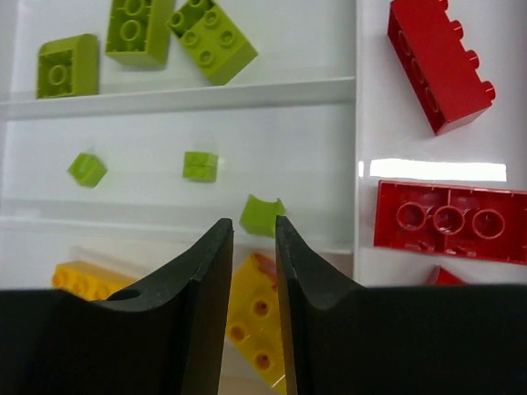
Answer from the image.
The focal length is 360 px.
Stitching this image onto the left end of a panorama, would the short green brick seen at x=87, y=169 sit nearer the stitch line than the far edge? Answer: No
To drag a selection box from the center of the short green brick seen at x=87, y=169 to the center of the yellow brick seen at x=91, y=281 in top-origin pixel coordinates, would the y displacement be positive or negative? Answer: Positive
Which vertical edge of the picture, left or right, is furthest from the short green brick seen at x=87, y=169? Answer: Right
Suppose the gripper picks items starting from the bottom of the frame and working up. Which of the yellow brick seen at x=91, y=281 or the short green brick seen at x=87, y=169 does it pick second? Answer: The short green brick
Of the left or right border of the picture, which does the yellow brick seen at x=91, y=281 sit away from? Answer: Right
